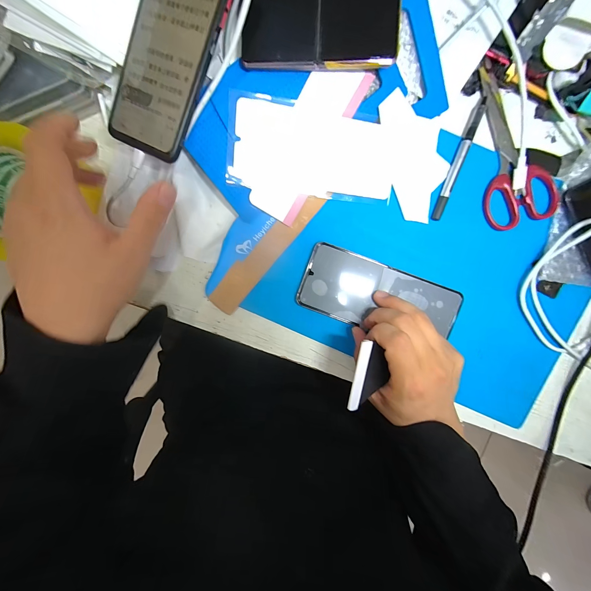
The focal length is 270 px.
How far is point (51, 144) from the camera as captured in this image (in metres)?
0.174

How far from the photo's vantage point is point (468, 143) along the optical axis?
0.862 ft

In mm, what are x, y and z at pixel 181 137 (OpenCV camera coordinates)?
(-93, -129, 218)

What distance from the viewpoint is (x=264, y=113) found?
0.791 feet

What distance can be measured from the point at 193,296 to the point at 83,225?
0.132 m

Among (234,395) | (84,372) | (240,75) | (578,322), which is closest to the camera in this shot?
(240,75)

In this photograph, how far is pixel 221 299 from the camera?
0.290 m

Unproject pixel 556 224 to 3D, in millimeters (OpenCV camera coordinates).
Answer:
(264, -72, 270)

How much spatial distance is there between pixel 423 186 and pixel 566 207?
0.453 feet

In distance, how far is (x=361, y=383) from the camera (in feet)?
0.717

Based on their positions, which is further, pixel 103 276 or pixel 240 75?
pixel 240 75

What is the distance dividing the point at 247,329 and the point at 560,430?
35.7cm

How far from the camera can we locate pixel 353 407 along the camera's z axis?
0.720 feet

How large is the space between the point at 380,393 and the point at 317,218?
7.19 inches

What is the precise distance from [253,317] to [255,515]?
273 mm

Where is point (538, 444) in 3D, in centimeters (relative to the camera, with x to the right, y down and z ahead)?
(26.6, 16.4, 29.3)

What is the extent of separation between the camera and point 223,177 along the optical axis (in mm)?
255

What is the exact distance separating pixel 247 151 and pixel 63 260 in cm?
17.2

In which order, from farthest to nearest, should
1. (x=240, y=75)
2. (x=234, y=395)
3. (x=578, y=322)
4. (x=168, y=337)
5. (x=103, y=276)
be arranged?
(x=168, y=337)
(x=234, y=395)
(x=578, y=322)
(x=240, y=75)
(x=103, y=276)

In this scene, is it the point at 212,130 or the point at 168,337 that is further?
the point at 168,337

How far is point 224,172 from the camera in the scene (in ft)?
0.831

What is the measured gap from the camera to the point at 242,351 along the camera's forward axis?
1.493 ft
